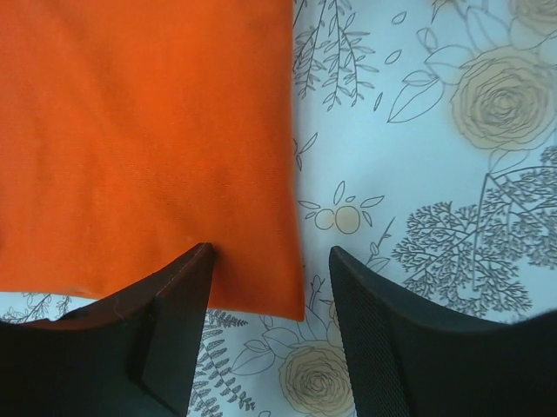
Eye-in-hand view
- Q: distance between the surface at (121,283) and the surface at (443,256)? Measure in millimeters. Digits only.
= 151
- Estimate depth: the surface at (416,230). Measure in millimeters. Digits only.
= 147
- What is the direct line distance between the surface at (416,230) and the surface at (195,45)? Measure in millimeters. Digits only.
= 125
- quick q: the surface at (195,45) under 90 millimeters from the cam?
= no
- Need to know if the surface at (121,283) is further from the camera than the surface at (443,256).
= yes
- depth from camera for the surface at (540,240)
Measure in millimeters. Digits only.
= 137
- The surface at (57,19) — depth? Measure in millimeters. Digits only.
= 157
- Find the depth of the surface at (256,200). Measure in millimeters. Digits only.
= 149
